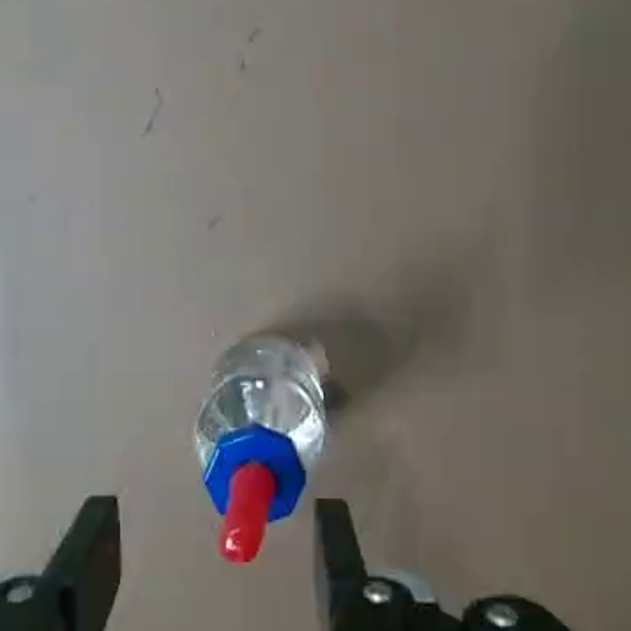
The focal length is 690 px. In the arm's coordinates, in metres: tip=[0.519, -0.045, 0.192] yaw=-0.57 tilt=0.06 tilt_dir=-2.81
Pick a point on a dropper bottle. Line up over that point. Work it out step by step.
Dropper bottle: at (258, 428)
Where the gripper would land: (255, 340)
Error right in the image ≈ 0.006 m
Error up in the image ≈ -0.011 m
Image right, in the arm's axes = (cos(yaw), sin(yaw)) = (cos(-0.57), sin(-0.57)) = (0.842, -0.540)
Image up, in the arm's axes = (-sin(yaw), cos(yaw)) = (0.540, 0.842)
Move = error right * image right + error up * image up = 0.006 * (0.842, -0.540) + (-0.011) * (0.540, 0.842) = (-0.001, -0.013) m
Target = tip + move = (0.519, -0.045) + (-0.001, -0.013) = (0.518, -0.058) m
Distance to move = sqrt((-0.001)^2 + (-0.013)^2) = 0.013 m
Lined up before the move (within 0.02 m)? 0.013 < 0.02, so yes
